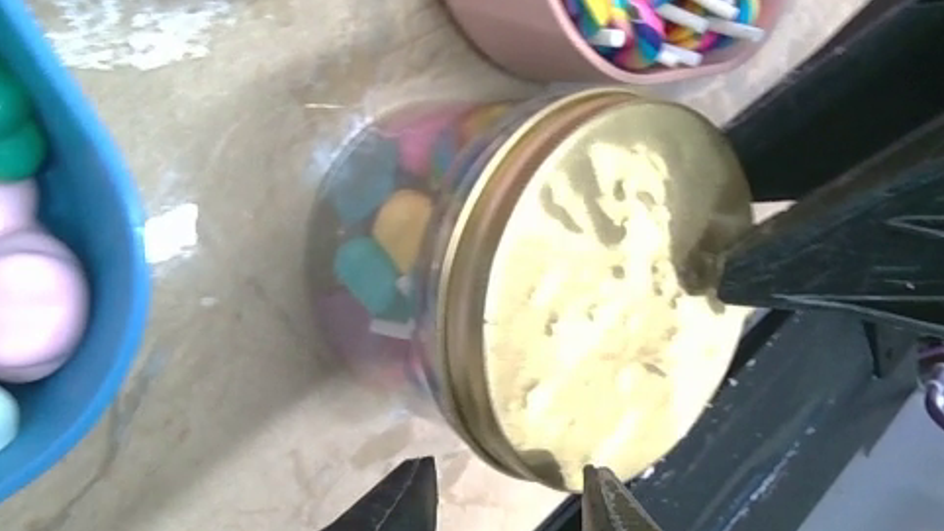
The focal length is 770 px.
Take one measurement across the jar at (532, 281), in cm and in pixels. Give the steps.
Real size ≈ 7.6 cm
Opposite edges: (516, 102), (551, 486)
Size in the image = √((551 − 516)² + (486 − 102)²) = 386 px
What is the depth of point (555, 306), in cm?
14.3
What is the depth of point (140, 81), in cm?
14.7
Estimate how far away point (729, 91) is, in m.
0.275
